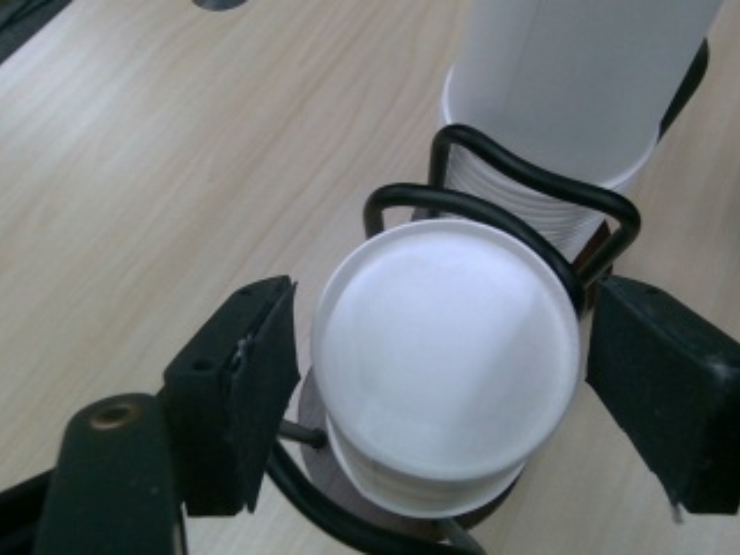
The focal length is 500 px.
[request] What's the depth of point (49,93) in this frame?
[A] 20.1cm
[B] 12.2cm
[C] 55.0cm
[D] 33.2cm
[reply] D
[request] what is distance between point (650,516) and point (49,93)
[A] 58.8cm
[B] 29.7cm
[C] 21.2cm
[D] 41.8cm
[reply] D
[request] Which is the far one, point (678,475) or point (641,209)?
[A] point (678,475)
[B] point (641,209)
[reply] B
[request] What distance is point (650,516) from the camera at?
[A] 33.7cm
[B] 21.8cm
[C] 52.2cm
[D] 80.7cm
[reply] B
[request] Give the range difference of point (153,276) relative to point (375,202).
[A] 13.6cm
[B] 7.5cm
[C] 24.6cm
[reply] A
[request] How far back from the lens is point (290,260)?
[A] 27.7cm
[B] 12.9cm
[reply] A
